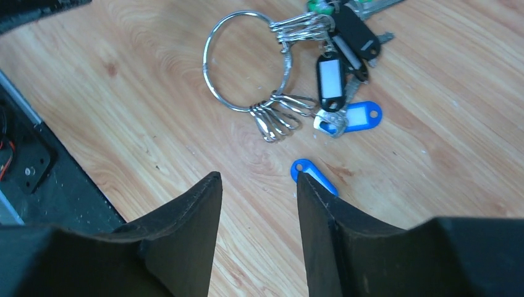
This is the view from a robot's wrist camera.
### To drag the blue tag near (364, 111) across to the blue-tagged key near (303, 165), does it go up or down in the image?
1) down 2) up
1)

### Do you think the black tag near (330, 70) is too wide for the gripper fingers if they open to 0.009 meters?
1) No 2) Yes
2)

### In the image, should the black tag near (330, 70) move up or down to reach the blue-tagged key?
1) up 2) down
2)

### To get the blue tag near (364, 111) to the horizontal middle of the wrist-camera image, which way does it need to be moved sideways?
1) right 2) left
2)

